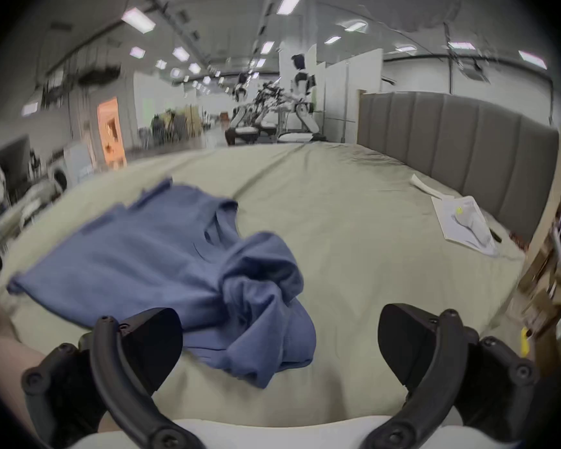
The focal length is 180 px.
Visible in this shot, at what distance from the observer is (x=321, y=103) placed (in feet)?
12.270

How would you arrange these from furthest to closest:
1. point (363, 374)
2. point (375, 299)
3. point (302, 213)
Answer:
point (302, 213) → point (375, 299) → point (363, 374)

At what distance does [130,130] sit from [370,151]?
8.078 metres

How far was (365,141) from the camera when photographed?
973 millimetres

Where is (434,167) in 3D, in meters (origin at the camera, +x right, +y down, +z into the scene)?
(0.603, -0.221, 0.530)

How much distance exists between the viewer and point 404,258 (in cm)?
21.5

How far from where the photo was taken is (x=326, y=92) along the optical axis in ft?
11.290

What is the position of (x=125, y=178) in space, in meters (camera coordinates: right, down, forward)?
(-0.683, -0.201, 0.607)

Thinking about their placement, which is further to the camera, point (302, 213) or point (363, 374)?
point (302, 213)

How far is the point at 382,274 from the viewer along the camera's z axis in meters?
0.197

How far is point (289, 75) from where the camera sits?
466.5 centimetres

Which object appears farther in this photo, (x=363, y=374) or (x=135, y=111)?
(x=135, y=111)

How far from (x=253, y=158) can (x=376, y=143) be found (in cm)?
70.0

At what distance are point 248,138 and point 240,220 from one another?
3831 millimetres

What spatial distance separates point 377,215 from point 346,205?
2.51 inches

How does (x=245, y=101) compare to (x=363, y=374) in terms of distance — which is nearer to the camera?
(x=363, y=374)

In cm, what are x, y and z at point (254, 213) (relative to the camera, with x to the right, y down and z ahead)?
(-4.6, -1.9, 31.7)

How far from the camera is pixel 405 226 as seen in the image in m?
0.280

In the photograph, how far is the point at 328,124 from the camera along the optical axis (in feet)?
12.225

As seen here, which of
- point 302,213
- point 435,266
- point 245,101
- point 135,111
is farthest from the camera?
point 135,111

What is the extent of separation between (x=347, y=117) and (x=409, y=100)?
9.387 ft

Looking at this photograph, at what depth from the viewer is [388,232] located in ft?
0.874

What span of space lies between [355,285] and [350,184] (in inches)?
12.32
